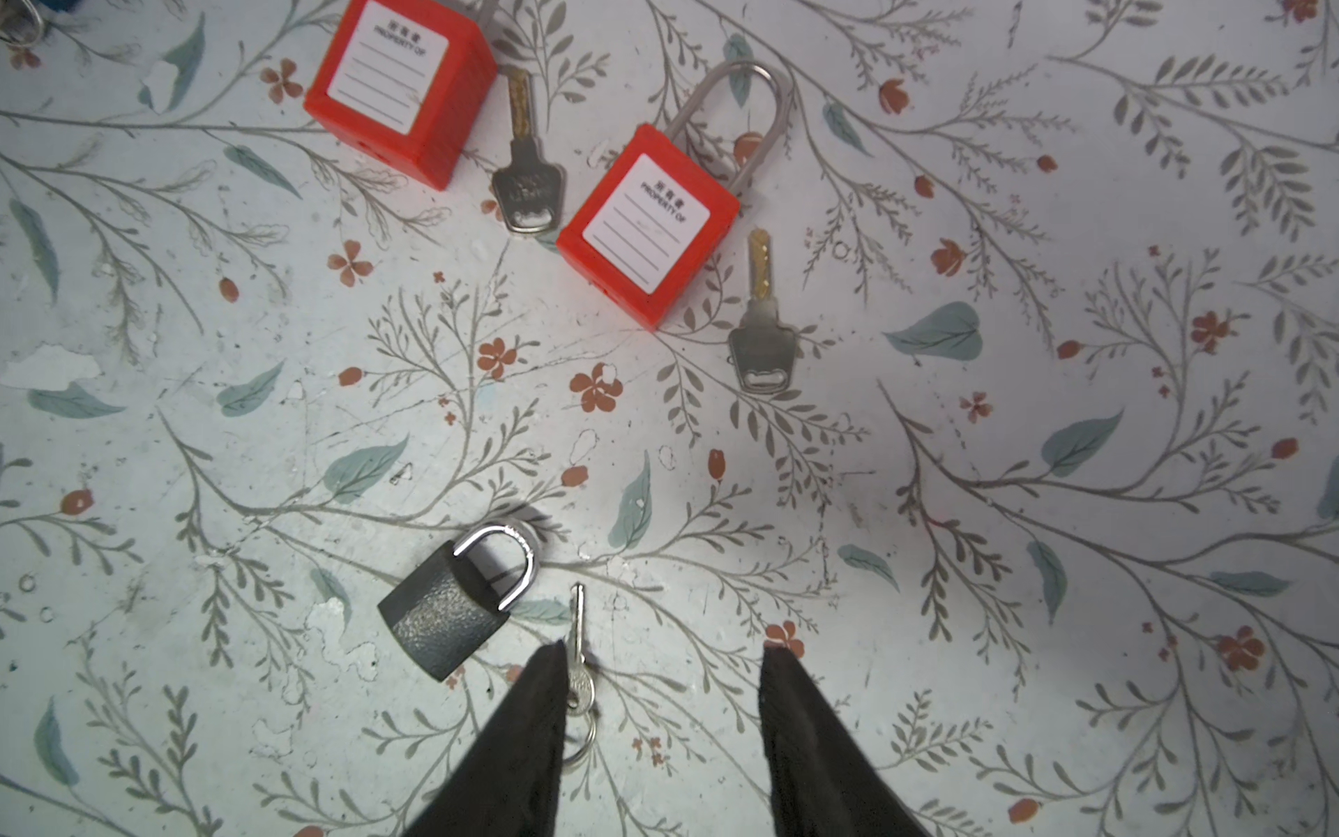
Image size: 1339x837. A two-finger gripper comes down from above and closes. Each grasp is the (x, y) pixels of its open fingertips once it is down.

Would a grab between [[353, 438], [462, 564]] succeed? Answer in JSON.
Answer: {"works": false, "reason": "finger_hits_object"}

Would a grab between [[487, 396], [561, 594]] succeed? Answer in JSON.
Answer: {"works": false, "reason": "slips"}

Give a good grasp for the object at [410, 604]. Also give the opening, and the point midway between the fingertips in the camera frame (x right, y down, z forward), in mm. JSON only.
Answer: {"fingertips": [[423, 517], [528, 647]], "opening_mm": 54, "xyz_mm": [-64, 56, 159]}

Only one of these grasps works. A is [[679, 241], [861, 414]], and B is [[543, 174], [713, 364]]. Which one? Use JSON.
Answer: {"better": "B", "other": "finger_hits_object"}

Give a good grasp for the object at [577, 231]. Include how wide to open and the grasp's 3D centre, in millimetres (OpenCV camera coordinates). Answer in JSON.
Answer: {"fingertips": [[577, 179], [721, 303]], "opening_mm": 62, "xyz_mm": [-5, -51, 158]}

